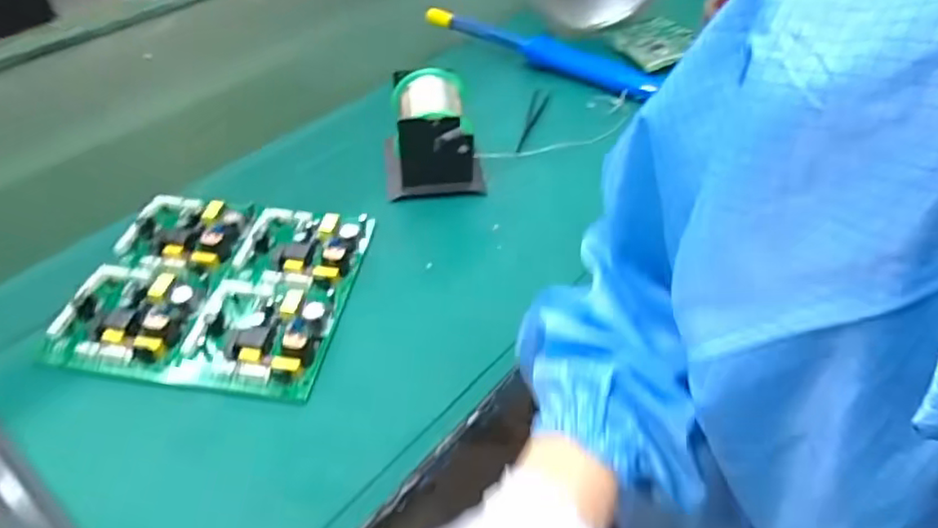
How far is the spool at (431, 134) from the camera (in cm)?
58.2
